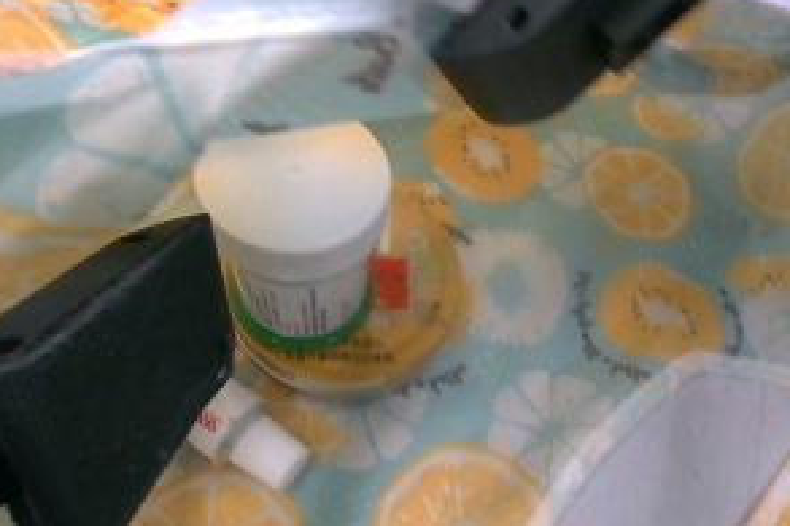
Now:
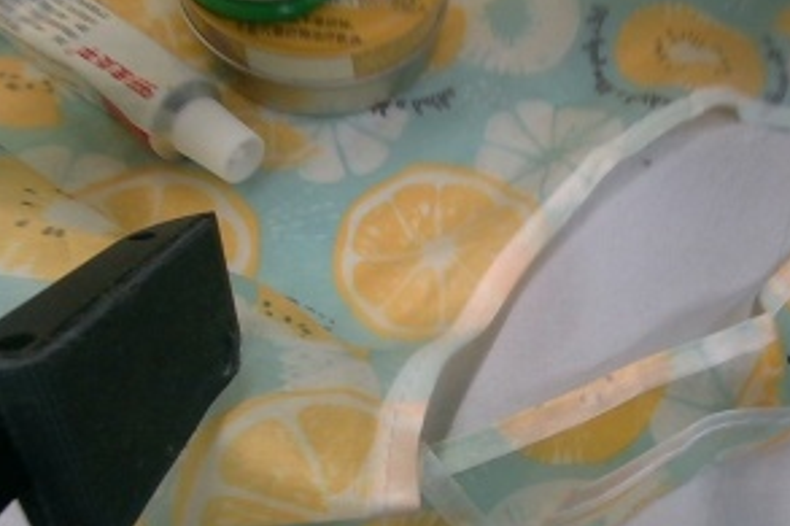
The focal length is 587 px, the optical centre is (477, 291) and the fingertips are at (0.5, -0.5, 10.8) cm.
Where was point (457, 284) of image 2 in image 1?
out of view
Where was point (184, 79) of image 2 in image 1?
[244, 408]
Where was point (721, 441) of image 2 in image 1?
out of view
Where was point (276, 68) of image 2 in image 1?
[320, 387]
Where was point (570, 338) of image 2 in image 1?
out of view
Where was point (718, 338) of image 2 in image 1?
out of view
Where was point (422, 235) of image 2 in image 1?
[446, 518]
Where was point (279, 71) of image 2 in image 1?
[322, 388]
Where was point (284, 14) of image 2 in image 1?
[329, 343]
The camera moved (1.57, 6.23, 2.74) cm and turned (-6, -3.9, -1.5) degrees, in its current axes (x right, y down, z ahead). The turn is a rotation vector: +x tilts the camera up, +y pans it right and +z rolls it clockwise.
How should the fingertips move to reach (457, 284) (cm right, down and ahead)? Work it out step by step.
Match in image 1: out of view, so can't triangulate
Estimated depth ≈ 14.3 cm
Right of the camera = (x - centre x) × depth / focal length = (457 - 477) × 14.3 / 587 = -0.5 cm
Down from the camera = (y - centre y) × depth / focal length = (284 - 291) × 14.3 / 587 = -0.2 cm
Offset = (right, down, depth) - fingertips = (-0.5, -0.2, 14.3) - (0.5, -0.5, 10.8) = (-1.0, 0.3, 3.5) cm
Would the fingertips close on that exact spot? no
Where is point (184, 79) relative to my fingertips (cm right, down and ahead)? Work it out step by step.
Match in image 1: (244, 408)
Lens distortion: small
With the camera's turn undone = (244, 408) rotated by (6, 3.9, 1.5) degrees = (290, 338)
Shift in y = 338 - 79 = 259 px
Pixels from centre = 338 - 291 = 47 px
Depth = (focal length × move down - pixels from centre × move ahead) / shift = (587 × 6.23 - 47 × 2.74) / 259 = (3657.01 - 128.78) / 259 = 3528.23 / 259 = 13.6 cm
Right of the camera = (x - centre x) × depth / focal length = (184 - 477) × 13.6 / 587 = -6.8 cm
Down from the camera = (y - centre y) × depth / focal length = (79 - 291) × 13.6 / 587 = -4.9 cm
Offset = (right, down, depth) - fingertips = (-6.8, -4.9, 13.6) - (0.5, -0.5, 10.8) = (-7.3, -4.4, 2.8) cm
Would the fingertips close on that exact spot? no
